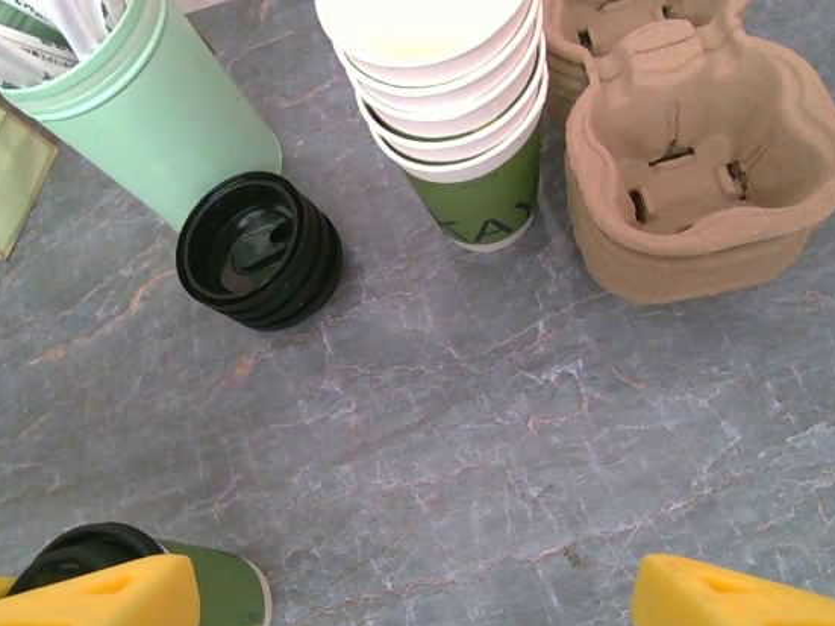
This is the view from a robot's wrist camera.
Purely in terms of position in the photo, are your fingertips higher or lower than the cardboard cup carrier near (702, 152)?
lower

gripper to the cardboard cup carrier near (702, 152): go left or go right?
right

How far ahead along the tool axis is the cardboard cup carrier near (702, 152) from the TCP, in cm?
23.8 centimeters

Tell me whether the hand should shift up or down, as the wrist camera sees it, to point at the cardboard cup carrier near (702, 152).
up

